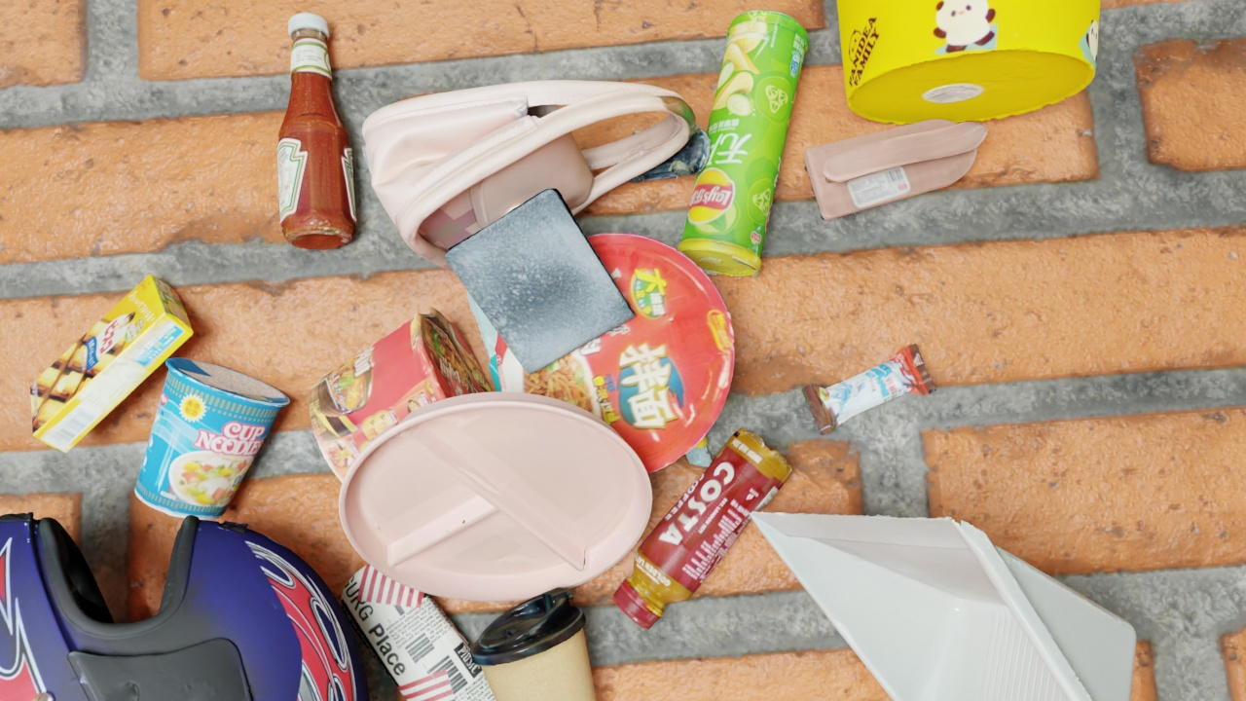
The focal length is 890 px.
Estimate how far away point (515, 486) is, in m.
0.656
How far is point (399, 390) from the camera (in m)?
0.650
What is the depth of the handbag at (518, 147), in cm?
68.3
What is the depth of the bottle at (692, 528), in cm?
72.1
